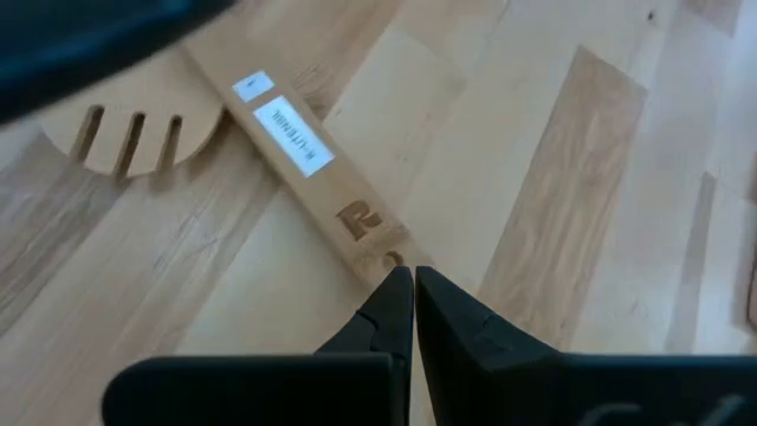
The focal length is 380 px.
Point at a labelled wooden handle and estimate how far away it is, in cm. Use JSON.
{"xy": [369, 236], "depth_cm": 12.8}
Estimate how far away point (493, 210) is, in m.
0.16
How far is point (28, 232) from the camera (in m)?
0.12
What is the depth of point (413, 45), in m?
0.17
